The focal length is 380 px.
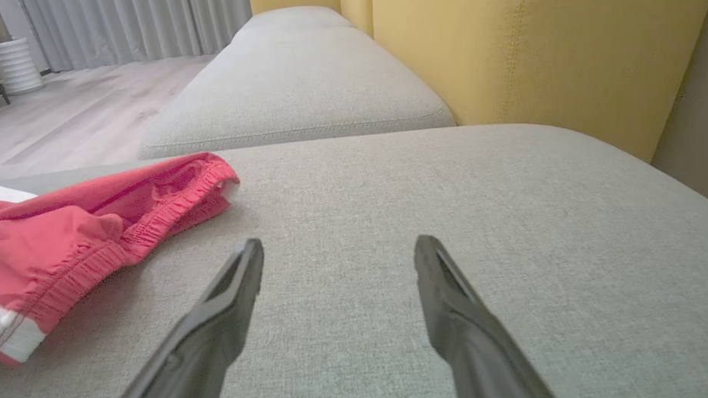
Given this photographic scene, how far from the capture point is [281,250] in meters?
0.252

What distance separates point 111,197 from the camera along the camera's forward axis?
0.258m

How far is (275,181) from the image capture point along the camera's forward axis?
0.339m

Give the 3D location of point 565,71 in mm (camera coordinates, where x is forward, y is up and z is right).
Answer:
(547, 179, 296)

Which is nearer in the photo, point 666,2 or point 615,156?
point 615,156

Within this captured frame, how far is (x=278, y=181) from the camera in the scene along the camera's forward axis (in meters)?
0.339

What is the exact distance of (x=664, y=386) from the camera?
0.169 metres

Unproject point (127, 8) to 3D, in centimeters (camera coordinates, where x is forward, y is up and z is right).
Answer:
(319.6, 165.9, -196.7)

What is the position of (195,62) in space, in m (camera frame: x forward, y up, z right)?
(3.140, 1.153, -1.335)

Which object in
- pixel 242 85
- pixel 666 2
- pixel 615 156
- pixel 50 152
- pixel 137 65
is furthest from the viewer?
pixel 137 65

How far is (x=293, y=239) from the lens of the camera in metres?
0.262

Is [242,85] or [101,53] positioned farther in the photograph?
[101,53]

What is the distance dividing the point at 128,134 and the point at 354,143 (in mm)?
1618

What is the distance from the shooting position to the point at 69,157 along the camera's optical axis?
1480mm

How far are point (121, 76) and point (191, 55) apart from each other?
0.746 meters

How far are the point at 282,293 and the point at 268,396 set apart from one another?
0.203 ft

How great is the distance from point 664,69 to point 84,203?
0.731m

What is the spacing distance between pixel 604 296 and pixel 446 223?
0.103 meters

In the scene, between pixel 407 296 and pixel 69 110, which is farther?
pixel 69 110

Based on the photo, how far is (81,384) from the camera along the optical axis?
0.569 feet

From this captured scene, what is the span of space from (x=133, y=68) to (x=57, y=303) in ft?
11.823

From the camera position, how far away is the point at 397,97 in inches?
26.15

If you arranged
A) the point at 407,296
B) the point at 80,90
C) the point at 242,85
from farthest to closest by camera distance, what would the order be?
the point at 80,90 > the point at 242,85 > the point at 407,296
